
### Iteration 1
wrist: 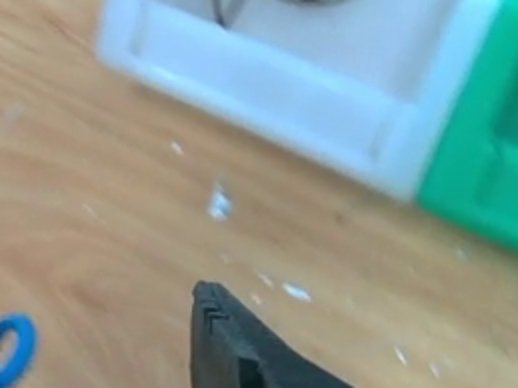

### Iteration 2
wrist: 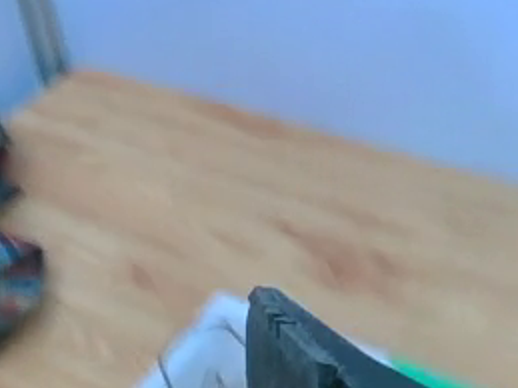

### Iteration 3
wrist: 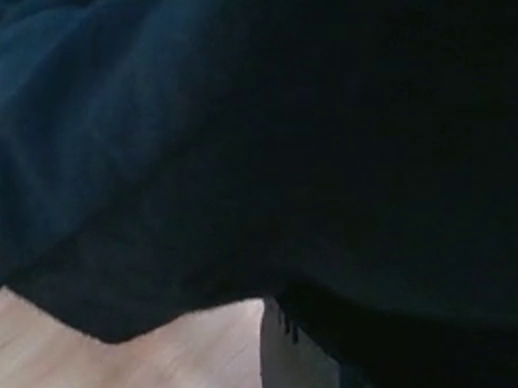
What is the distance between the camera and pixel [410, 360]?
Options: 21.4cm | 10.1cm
10.1cm
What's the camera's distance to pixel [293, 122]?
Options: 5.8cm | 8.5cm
8.5cm
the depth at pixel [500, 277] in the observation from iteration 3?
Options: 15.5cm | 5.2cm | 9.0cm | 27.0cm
9.0cm
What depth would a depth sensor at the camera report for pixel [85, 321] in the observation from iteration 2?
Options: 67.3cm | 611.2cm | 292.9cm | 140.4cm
67.3cm
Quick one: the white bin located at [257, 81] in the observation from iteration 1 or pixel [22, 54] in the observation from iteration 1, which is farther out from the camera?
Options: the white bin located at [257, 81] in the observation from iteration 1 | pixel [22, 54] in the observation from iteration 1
pixel [22, 54] in the observation from iteration 1
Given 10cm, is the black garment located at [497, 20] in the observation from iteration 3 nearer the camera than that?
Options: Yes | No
Yes
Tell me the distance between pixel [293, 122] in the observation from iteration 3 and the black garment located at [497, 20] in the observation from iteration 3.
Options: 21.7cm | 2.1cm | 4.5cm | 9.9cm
2.1cm
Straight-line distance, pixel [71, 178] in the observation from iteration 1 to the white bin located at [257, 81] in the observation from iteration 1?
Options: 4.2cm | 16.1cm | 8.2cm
8.2cm
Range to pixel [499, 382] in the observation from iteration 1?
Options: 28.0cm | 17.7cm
28.0cm
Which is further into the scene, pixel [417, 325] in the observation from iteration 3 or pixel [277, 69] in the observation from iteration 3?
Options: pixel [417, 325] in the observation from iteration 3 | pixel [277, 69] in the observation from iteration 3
pixel [417, 325] in the observation from iteration 3
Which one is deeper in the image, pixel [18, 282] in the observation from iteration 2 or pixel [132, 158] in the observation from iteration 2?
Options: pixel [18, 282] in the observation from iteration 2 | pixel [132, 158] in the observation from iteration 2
pixel [132, 158] in the observation from iteration 2
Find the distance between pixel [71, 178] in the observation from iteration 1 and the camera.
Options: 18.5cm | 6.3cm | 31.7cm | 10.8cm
31.7cm
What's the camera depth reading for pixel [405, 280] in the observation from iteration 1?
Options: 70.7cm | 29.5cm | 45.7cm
29.5cm
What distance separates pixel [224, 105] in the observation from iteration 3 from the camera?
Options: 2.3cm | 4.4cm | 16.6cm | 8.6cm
8.6cm
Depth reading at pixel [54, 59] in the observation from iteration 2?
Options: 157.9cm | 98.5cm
98.5cm
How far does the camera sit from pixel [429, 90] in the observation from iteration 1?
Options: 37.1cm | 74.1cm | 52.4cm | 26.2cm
26.2cm
